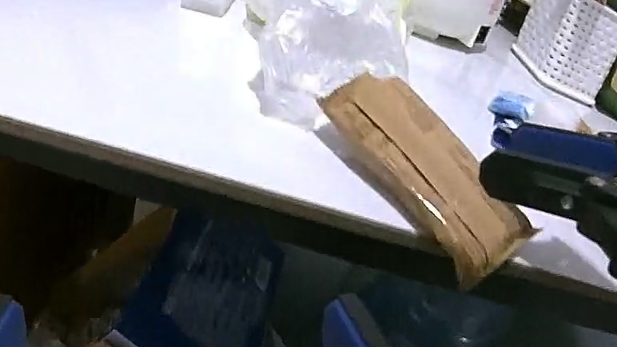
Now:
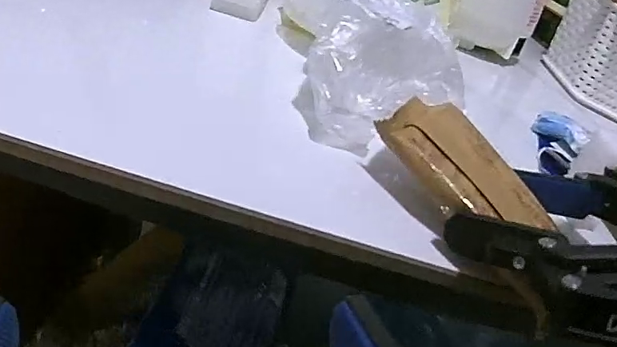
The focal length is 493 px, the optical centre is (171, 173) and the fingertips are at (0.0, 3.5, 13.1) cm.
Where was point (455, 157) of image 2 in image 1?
[385, 125]
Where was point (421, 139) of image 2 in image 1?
[354, 111]
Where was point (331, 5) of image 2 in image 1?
out of view
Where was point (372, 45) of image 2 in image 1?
[317, 30]
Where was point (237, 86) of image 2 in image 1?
[207, 73]
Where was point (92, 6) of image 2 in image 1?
[75, 7]
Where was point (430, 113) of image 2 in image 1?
[372, 87]
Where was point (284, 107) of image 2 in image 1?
[241, 88]
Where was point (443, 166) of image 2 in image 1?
[372, 134]
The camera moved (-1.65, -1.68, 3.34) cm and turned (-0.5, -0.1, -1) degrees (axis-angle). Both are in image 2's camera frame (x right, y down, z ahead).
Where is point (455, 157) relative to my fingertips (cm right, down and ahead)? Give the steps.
In image 1: (385, 125)
Lens distortion: too large to triangulate
Depth by eye ≈ 19.4 cm
Right of the camera ≈ 12.7 cm
Down from the camera ≈ -0.7 cm
From the fingertips = (right, down, depth) - fingertips = (12.7, -0.7, 19.4) - (0.0, 3.5, 13.1) = (12.7, -4.2, 6.3) cm
Between the fingers? no
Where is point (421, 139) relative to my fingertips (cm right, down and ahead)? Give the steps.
In image 1: (354, 111)
Lens distortion: too large to triangulate
Depth by eye ≈ 20.0 cm
Right of the camera ≈ 11.2 cm
Down from the camera ≈ -1.5 cm
From the fingertips = (right, down, depth) - fingertips = (11.2, -1.5, 20.0) - (0.0, 3.5, 13.1) = (11.2, -5.0, 6.9) cm
Between the fingers? no
